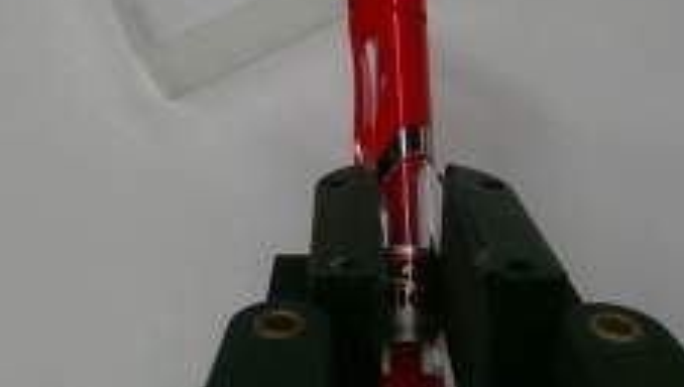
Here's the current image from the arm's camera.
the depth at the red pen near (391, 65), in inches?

4.2

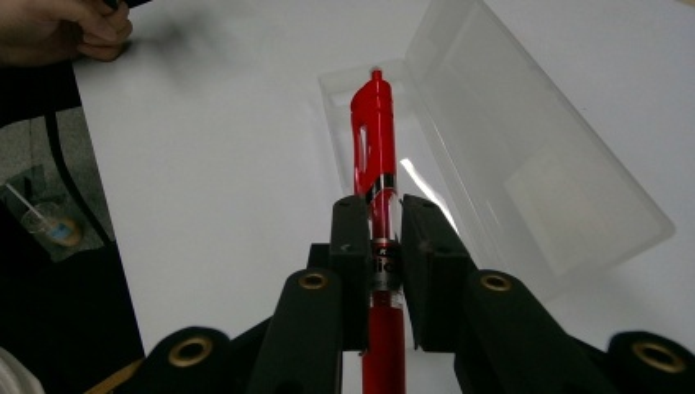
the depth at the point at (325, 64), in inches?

12.8

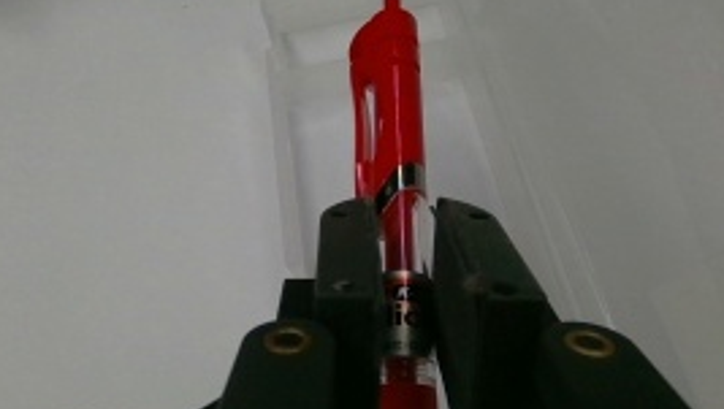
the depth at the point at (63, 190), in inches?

8.3

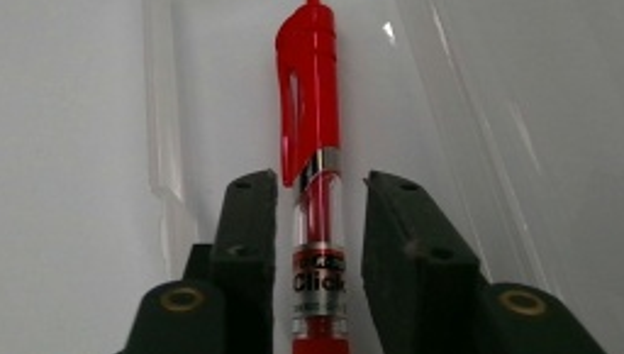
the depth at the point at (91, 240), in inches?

5.2

